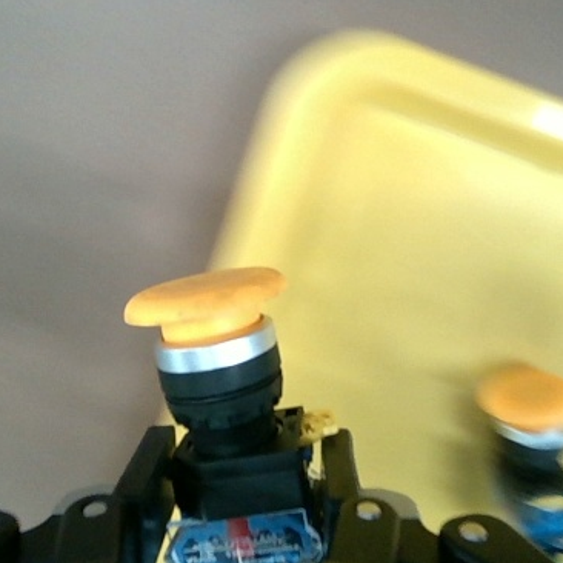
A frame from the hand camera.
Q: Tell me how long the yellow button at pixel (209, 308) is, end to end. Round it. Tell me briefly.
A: It measures roughly 4 cm.
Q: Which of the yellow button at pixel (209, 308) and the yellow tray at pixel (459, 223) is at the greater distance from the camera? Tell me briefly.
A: The yellow tray is further.
